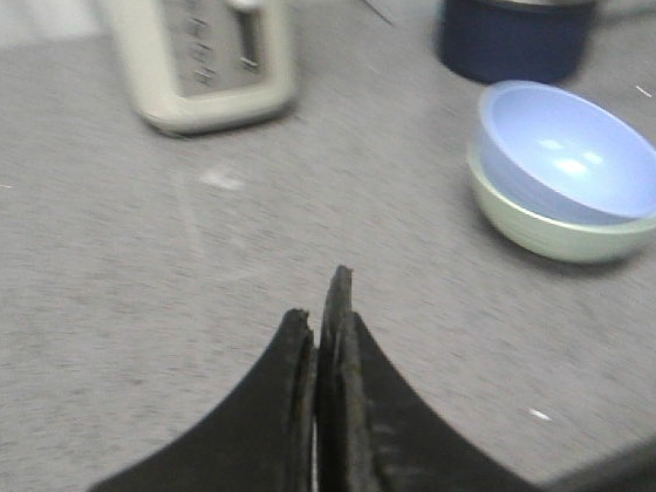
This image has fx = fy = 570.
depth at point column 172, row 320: 37.5cm.
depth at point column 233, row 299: 38.7cm.
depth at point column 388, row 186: 47.3cm.
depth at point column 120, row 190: 47.4cm.
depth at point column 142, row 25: 44.4cm.
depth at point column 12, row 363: 35.4cm.
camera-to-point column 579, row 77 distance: 59.9cm.
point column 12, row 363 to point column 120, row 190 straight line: 16.9cm.
